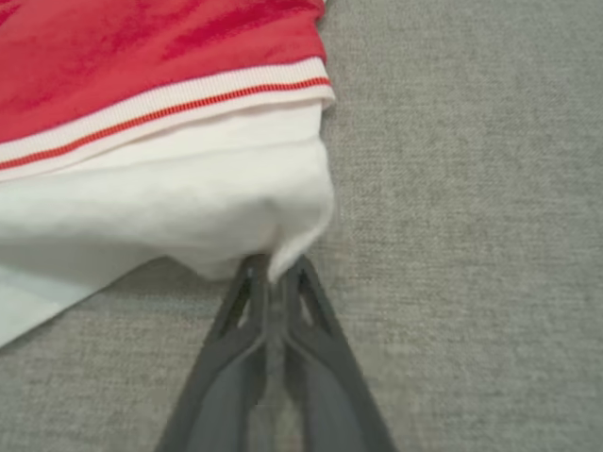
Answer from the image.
<question>What's the straight distance from the surface at (91,119) over to the surface at (82,340)? [centimetres] Write numbers in words.</question>
<answer>Seven centimetres</answer>
<question>What's the straight distance from the surface at (149,130) over to the surface at (290,207)? [centimetres] Write numbers in words.</question>
<answer>Seven centimetres</answer>
<question>What's the straight distance from the surface at (384,13) over to the surface at (406,265)? [centimetres] Write numbers in words.</question>
<answer>Eleven centimetres</answer>
<question>Please tell me the depth of the surface at (406,265) as seen from the camera. [centimetres] Write numbers in words.</question>
<answer>Eleven centimetres</answer>
<question>How far does the surface at (290,207) lie from the point of view of this shot? [centimetres] Write numbers in words.</question>
<answer>Nine centimetres</answer>
<question>Say the depth of the surface at (419,266). [centimetres] Write numbers in words.</question>
<answer>Eleven centimetres</answer>
<question>Going by depth from the camera, is the surface at (149,130) the nearer one relative to the surface at (82,340)? Write 1 for yes and 0 for no.</question>
<answer>0</answer>
